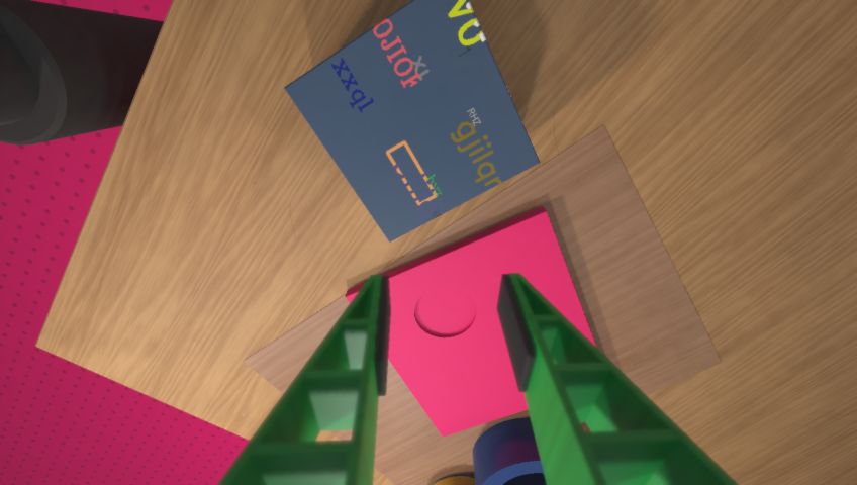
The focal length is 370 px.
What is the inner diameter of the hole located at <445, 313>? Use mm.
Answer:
About 54 millimetres.
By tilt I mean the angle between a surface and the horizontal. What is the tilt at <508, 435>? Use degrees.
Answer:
About 90°.
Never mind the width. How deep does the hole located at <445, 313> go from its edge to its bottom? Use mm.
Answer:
About 3 millimetres.
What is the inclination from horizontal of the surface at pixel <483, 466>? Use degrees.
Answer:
About 90°.
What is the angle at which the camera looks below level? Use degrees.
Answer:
About 64°.
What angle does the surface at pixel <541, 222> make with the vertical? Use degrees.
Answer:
About 90°.
